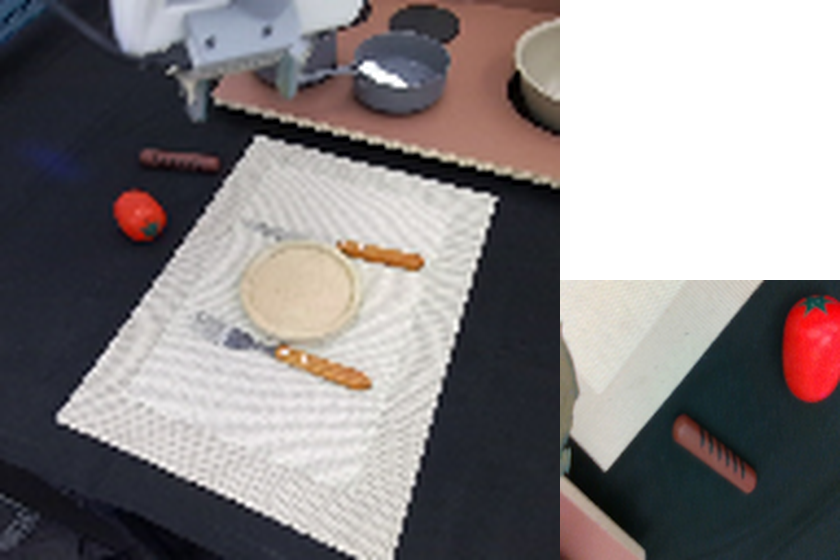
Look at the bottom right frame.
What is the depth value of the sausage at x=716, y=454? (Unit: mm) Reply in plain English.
Looking through the camera, the sausage at x=716, y=454 is about 290 millimeters away.
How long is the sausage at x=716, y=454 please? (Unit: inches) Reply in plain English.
The real-world length of the sausage at x=716, y=454 comes to approximately 4.5 inches.
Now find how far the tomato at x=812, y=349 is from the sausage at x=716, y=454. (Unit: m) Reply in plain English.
A straight line from the sausage at x=716, y=454 to the tomato at x=812, y=349 would be 0.122 meters long.
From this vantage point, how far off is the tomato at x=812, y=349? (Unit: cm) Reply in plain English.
The tomato at x=812, y=349 is at a depth of 24.8 centimeters.
